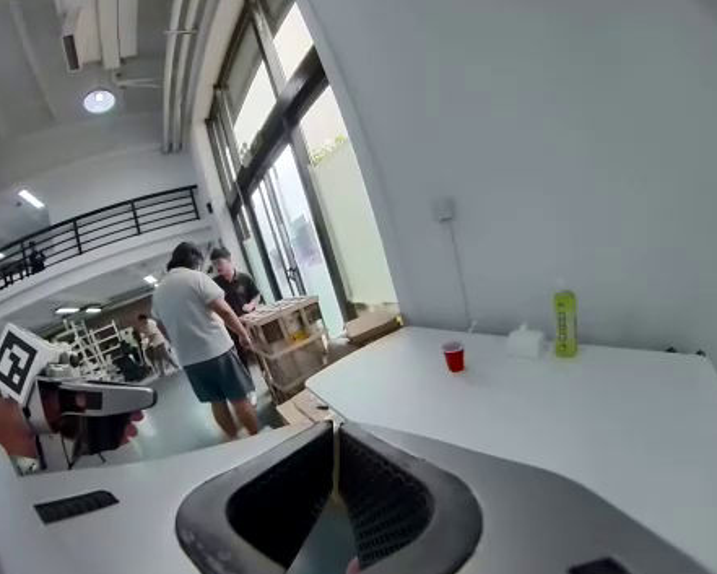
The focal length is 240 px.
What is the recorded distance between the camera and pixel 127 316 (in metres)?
4.113

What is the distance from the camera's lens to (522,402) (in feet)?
1.555

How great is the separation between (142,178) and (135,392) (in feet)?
19.639

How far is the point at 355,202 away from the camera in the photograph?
177.1 cm

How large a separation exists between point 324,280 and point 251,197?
6.129ft

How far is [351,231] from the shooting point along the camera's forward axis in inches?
74.69

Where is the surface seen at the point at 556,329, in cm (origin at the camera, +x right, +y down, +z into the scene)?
(53.7, 10.6, 56.7)

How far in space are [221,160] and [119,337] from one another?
436.4 centimetres

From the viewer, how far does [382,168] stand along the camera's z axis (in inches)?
43.97

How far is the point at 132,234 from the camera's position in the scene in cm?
363.5

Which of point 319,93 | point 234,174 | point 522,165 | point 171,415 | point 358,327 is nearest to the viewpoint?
point 522,165

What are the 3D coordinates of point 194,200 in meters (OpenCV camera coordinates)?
(-3.420, -1.875, 4.416)

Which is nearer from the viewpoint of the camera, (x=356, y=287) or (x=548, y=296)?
(x=548, y=296)

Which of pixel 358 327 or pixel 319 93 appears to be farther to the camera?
pixel 319 93

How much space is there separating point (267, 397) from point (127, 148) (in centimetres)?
562.4

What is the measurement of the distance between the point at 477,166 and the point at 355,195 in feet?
3.512

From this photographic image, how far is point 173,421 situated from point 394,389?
314.6cm

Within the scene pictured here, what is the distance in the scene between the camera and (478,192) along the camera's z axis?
0.832 metres

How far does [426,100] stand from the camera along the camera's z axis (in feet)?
2.766

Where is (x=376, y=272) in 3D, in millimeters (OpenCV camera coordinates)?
(134, -109, 1831)

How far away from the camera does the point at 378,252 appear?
175.2 centimetres

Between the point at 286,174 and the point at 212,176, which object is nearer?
the point at 286,174

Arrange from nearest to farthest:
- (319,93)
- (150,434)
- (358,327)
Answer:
1. (358,327)
2. (319,93)
3. (150,434)
